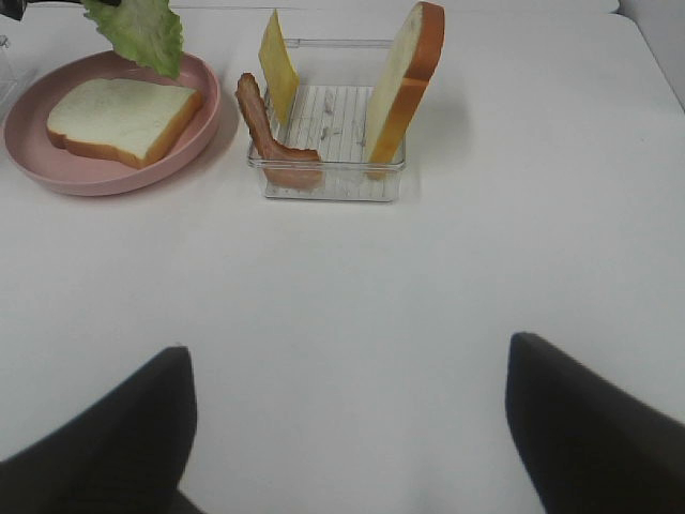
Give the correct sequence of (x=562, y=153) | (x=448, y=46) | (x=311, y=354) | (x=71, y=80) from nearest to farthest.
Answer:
(x=311, y=354), (x=562, y=153), (x=71, y=80), (x=448, y=46)

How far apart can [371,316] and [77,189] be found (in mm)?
273

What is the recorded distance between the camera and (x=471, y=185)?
1.567 ft

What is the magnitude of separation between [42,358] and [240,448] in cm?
16.1

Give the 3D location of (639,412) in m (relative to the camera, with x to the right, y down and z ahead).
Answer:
(0.046, 0.027, 0.084)

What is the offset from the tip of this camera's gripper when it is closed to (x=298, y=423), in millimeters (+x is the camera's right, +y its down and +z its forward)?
(-29, 89, 227)

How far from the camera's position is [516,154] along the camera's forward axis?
50.1cm

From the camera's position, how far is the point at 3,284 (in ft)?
1.391

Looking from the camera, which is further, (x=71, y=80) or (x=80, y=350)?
(x=71, y=80)

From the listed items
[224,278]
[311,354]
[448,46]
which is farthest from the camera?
[448,46]

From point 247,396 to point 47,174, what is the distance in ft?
0.955

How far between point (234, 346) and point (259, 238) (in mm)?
100

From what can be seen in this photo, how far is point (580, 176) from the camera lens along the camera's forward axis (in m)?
0.480

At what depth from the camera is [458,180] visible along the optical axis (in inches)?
18.97

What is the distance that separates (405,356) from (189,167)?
27.1cm

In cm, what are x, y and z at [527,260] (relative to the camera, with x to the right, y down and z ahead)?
(14.5, 1.8, 42.4)

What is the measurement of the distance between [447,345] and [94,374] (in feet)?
0.808

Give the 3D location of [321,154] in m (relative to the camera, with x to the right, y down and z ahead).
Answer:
(-0.020, -0.079, 0.508)

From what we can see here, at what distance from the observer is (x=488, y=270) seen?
0.419 meters

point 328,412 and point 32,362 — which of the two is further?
point 32,362

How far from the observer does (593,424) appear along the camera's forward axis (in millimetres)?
85

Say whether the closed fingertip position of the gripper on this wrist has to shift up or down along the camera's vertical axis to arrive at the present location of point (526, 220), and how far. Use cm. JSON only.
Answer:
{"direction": "up", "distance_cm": 4.6}

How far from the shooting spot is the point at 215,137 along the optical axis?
52.9 cm

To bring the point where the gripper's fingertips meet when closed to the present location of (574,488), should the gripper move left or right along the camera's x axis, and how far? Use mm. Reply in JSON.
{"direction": "right", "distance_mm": 39}

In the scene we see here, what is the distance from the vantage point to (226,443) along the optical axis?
1.117ft

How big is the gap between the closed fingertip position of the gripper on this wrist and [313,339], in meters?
0.268

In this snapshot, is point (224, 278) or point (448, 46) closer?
point (224, 278)
